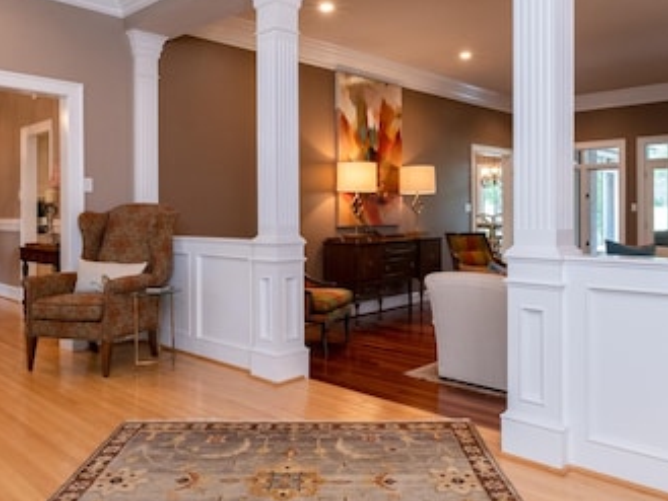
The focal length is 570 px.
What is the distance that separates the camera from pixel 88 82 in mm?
4355

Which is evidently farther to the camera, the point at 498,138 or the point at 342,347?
the point at 498,138

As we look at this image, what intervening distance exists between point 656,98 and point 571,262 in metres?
7.06

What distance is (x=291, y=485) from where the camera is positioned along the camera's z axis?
226 cm

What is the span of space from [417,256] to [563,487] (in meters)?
4.45

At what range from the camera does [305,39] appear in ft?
18.7

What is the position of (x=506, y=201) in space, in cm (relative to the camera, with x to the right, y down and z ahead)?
(272, -78, 902)

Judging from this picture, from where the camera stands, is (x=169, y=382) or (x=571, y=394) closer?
(x=571, y=394)

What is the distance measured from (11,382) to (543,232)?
3283 millimetres

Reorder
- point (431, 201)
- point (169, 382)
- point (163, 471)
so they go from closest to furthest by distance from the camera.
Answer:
1. point (163, 471)
2. point (169, 382)
3. point (431, 201)

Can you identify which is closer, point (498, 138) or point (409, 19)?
point (409, 19)

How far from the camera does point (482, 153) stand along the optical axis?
8.59 meters

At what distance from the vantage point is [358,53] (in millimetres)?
6253

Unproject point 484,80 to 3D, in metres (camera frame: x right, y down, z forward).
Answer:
(2.02, -2.31, 7.63)

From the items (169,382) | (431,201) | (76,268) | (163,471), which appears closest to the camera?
(163,471)

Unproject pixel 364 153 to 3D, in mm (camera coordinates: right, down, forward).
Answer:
(346, -1123, 6519)

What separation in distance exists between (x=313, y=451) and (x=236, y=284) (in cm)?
165

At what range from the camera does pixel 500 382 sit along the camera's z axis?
11.6 ft

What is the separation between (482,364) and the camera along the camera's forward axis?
3.60m

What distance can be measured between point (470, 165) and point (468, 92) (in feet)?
3.41

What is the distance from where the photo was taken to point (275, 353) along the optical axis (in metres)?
3.67

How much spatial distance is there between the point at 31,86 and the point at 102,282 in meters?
1.53

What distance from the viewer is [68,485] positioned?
2.26 m
